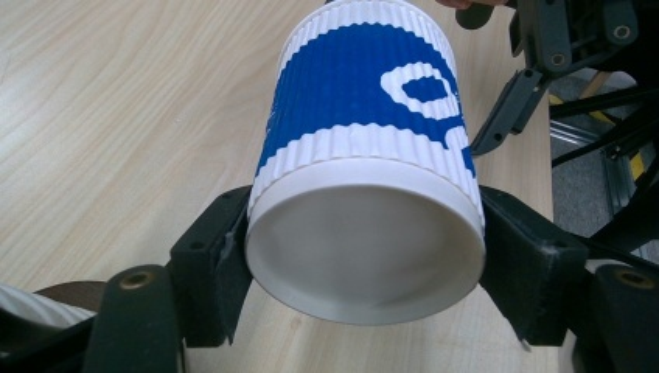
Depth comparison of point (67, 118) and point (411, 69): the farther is point (67, 118).
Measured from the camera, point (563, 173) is 1153 millimetres away.
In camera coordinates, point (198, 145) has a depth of 234 millimetres.
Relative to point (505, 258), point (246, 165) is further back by 153 millimetres.
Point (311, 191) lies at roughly 66 millimetres from the camera.
